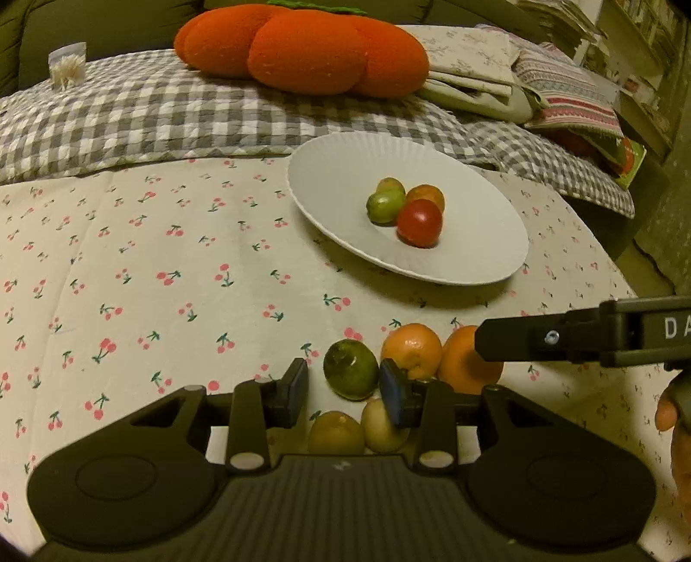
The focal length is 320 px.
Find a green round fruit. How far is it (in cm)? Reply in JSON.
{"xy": [351, 369], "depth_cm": 14.8}
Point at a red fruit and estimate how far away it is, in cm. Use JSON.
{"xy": [418, 223], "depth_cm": 24.2}
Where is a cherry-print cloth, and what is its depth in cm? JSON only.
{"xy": [145, 282], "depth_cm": 19.0}
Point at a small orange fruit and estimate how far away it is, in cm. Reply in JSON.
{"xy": [413, 346], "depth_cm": 16.5}
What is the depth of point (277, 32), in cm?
24.9
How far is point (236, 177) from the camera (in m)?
0.282
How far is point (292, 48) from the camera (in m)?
0.257
